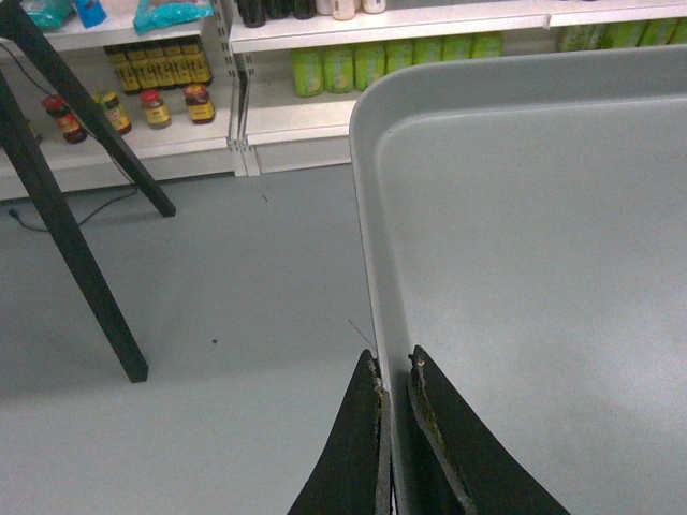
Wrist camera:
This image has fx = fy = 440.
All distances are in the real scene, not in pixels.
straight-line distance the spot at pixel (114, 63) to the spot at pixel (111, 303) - 960 mm
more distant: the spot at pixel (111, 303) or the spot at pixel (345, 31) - The spot at pixel (345, 31)
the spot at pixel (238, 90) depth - 1515 mm
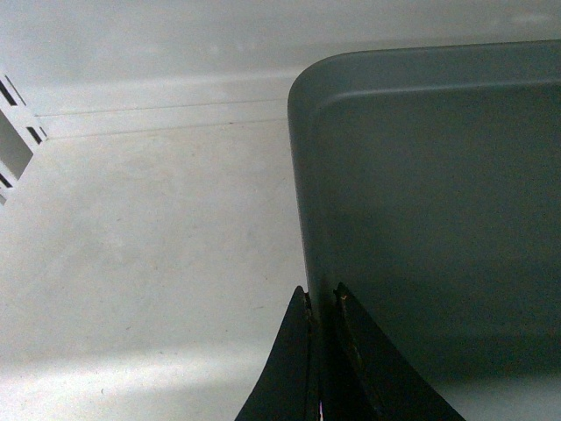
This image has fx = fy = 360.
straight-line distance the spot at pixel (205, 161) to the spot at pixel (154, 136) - 66 mm
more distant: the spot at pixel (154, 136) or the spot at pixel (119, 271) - The spot at pixel (154, 136)
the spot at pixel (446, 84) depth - 166 mm
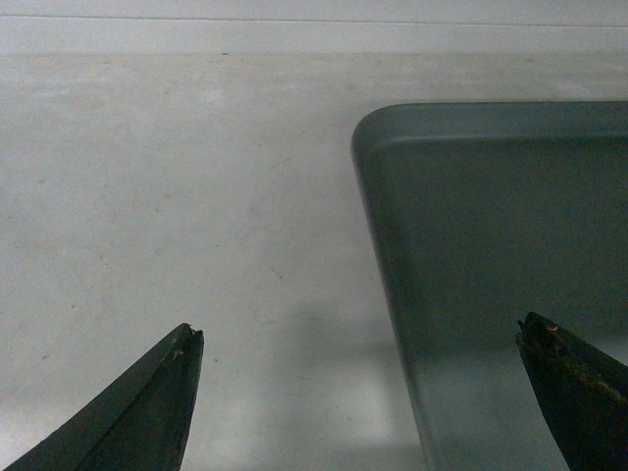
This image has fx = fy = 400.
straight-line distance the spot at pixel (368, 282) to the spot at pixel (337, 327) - 24 mm
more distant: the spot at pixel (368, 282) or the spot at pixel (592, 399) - The spot at pixel (368, 282)
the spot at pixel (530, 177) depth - 202 mm
